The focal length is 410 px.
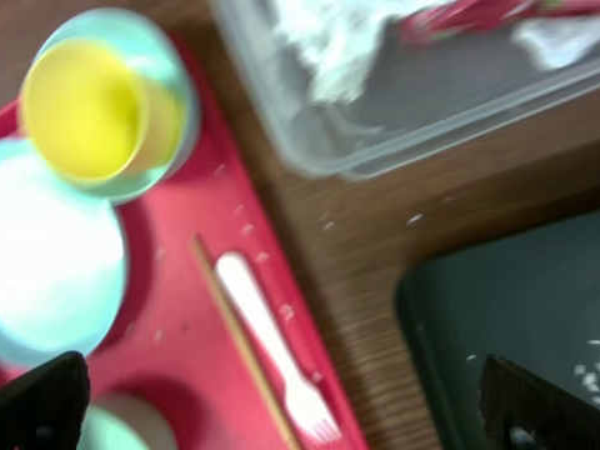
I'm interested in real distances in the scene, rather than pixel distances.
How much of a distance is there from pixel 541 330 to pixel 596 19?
182mm

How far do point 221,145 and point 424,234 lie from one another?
152 millimetres

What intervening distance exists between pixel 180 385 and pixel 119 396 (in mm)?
52

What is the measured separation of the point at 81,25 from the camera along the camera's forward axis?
257 mm

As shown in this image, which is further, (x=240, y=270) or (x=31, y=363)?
(x=31, y=363)

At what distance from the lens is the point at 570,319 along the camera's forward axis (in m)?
0.261

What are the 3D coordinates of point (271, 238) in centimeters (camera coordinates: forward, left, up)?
(28.4, 2.0, -0.9)

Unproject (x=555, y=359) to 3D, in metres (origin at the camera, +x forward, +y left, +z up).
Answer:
(0.265, -0.163, -0.086)

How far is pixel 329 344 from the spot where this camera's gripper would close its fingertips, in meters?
0.205

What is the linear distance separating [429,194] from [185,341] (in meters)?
0.211

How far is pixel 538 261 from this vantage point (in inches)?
10.25

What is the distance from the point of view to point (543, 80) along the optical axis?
246mm

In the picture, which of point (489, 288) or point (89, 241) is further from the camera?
point (89, 241)

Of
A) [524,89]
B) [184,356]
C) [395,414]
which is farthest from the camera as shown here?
[184,356]

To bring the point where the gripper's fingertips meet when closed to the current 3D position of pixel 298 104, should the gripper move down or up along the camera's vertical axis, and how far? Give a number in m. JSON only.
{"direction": "up", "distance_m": 0.112}

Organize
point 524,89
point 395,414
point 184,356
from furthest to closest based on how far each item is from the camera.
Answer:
1. point 184,356
2. point 395,414
3. point 524,89

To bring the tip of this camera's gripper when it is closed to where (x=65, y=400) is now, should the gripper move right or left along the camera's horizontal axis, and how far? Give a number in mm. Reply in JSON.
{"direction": "left", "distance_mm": 46}

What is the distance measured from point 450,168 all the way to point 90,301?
291 mm

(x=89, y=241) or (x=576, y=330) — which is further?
(x=89, y=241)

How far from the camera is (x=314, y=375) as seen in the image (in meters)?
0.294

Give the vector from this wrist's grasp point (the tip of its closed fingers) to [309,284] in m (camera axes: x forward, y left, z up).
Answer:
(0.196, -0.011, -0.008)

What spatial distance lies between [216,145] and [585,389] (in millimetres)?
291

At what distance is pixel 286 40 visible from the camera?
25.3 cm

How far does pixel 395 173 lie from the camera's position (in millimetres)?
271

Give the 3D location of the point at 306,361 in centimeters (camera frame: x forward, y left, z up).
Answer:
(29.6, -0.5, -10.0)

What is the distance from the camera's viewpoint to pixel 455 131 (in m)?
0.259

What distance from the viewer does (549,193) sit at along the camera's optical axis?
0.841 feet
